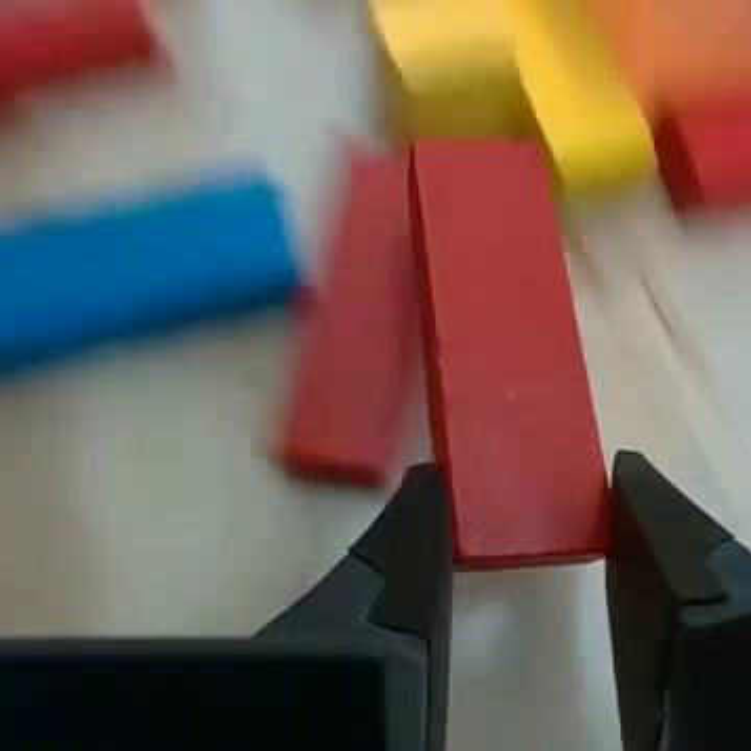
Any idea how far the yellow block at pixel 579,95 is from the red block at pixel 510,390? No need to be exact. The red block at pixel 510,390 lies at a distance from the yellow block at pixel 579,95 of about 0.09 metres.
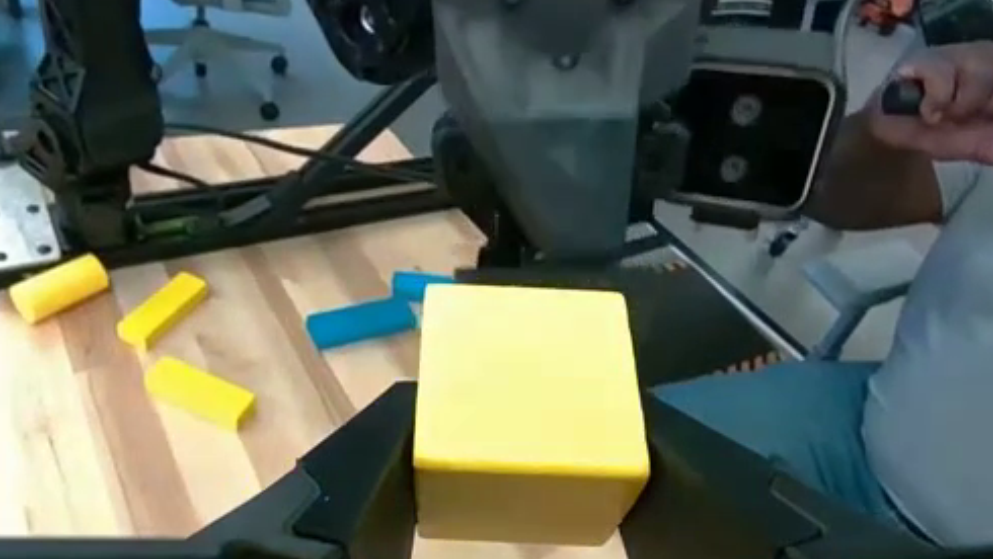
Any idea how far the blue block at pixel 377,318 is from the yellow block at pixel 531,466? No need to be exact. The yellow block at pixel 531,466 lies at a distance from the blue block at pixel 377,318 of about 0.49 metres.
